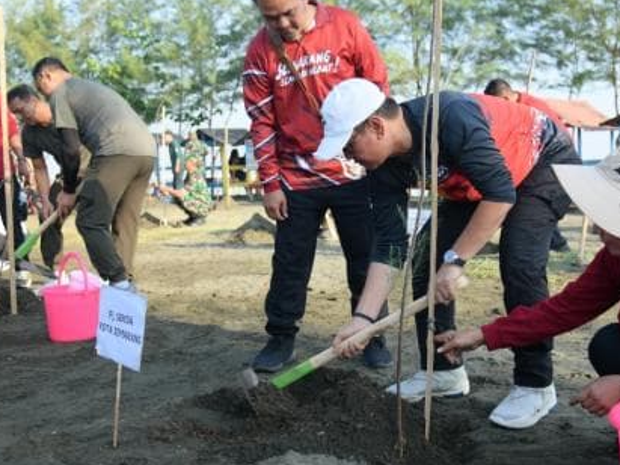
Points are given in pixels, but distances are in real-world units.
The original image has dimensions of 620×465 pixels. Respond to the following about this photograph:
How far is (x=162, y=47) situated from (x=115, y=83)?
211 cm

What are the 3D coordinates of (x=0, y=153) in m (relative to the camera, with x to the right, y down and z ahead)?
(-2.53, -0.65, 6.18)

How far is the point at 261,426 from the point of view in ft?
9.68

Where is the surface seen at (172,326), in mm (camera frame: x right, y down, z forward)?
(-924, 634, 5073)

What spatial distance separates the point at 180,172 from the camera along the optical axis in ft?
57.1

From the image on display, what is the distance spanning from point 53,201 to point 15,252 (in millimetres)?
3100

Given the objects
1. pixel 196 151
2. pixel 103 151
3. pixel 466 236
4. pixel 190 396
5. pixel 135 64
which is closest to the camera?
pixel 466 236

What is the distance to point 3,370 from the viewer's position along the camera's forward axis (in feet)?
13.3

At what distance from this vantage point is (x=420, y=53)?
23.9 meters

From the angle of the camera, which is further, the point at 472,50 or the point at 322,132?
the point at 472,50

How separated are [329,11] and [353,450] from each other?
2.08 metres

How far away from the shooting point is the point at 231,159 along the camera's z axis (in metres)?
25.5

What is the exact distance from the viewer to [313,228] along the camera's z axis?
375cm

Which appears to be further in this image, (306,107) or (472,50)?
(472,50)

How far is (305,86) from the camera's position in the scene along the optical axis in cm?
355

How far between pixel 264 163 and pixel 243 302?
2.32m

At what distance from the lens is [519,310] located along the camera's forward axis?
2666 mm

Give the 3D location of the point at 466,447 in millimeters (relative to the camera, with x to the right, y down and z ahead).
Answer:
(580, 793, 2757)

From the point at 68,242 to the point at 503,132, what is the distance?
9054 millimetres

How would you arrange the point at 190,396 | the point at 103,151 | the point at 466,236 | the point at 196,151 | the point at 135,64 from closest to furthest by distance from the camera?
the point at 466,236 → the point at 190,396 → the point at 103,151 → the point at 196,151 → the point at 135,64

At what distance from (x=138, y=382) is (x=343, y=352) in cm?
148

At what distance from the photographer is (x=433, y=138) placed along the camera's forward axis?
2.47 metres
